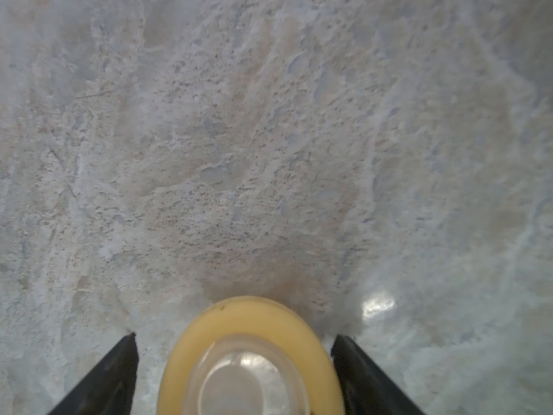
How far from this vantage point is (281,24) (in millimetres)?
92

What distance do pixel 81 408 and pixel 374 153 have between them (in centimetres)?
11.3

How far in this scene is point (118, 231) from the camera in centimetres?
10.8

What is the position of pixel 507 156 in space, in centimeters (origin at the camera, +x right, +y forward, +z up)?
(7.6, 9.8, 1.6)

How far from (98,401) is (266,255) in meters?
0.068

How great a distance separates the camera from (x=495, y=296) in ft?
0.348

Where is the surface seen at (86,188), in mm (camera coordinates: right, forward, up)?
(-86, 105, 8)

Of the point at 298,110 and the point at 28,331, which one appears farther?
the point at 28,331

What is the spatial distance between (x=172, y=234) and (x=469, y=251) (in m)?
0.115

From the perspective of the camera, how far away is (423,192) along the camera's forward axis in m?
0.100

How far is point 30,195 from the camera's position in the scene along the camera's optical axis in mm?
107

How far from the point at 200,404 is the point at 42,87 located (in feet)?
0.437

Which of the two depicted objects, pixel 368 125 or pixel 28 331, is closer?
pixel 368 125

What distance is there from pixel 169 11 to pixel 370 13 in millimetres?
72

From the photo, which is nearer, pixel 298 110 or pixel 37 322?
pixel 298 110

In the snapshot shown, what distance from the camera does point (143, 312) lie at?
0.377 ft

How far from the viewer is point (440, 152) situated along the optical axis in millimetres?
98

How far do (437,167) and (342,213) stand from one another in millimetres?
35

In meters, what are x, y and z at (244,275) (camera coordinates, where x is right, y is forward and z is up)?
(-0.015, 0.109, -0.027)

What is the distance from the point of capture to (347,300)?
0.108 metres

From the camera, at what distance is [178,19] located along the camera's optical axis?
0.093 meters
